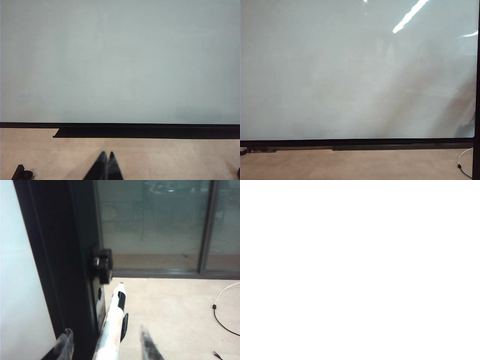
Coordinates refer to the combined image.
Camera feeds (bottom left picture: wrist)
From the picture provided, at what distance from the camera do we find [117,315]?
0.13m

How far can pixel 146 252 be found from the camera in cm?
171.4

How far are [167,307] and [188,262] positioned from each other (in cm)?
58.9

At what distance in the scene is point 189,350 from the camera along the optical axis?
1048 millimetres

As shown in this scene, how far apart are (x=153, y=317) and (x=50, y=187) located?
1320 millimetres

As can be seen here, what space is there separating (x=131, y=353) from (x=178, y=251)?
1069 millimetres

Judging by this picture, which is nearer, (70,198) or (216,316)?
(70,198)

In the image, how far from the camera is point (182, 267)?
1.76 m

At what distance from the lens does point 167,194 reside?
57.25 inches

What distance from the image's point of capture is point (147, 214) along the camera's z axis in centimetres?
154.0

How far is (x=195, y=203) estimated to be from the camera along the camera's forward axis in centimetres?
147.2

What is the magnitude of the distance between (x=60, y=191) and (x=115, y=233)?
160.3cm

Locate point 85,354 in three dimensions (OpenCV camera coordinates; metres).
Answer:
(-0.026, 0.059, 0.120)

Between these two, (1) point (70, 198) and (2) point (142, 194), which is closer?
(1) point (70, 198)

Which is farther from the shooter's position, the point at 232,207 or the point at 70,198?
the point at 232,207

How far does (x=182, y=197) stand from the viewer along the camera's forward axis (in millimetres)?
1457

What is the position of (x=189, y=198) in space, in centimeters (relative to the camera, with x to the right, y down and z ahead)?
(57.6, -60.2, 145.6)
